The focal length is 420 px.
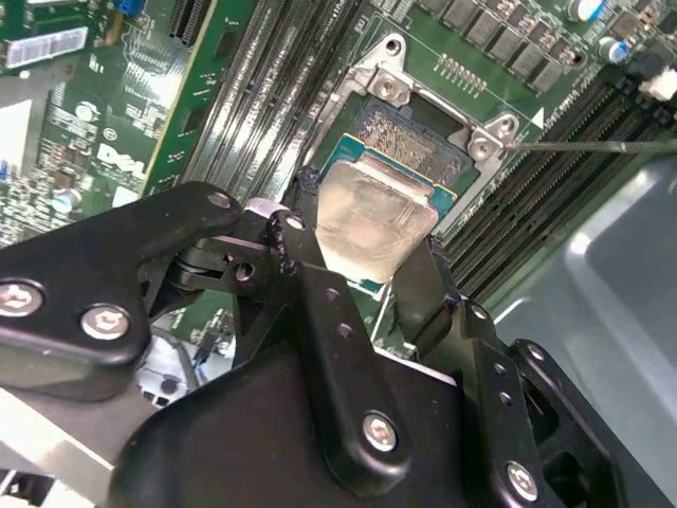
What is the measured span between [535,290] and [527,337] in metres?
0.024

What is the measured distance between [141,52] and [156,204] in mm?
98

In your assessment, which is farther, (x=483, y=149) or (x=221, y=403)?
(x=483, y=149)

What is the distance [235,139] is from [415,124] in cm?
7.3

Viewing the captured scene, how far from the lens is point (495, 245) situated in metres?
0.201

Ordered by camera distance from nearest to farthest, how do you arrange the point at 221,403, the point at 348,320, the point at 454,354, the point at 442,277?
the point at 221,403
the point at 348,320
the point at 454,354
the point at 442,277

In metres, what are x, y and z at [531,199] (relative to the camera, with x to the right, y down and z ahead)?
(0.086, -0.023, 0.184)

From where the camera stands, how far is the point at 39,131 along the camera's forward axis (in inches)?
6.74

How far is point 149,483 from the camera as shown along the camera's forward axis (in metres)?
0.048

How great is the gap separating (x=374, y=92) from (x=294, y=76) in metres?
0.031

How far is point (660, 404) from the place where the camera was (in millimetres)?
136

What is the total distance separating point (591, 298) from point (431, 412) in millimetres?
132

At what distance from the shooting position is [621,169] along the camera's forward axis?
17.7cm

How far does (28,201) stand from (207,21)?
5.34 inches

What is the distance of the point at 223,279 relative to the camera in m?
0.103

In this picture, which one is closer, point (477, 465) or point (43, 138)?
point (477, 465)

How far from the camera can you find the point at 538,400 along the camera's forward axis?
102 mm

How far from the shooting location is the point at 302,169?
0.143m

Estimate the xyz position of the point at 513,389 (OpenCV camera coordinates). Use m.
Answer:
(0.038, 0.029, 0.089)

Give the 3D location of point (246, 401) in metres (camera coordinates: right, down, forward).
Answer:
(-0.014, 0.023, 0.063)

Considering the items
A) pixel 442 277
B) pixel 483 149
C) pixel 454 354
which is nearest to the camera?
pixel 454 354

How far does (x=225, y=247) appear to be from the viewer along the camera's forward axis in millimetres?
100

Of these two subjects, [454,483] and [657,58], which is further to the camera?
[657,58]
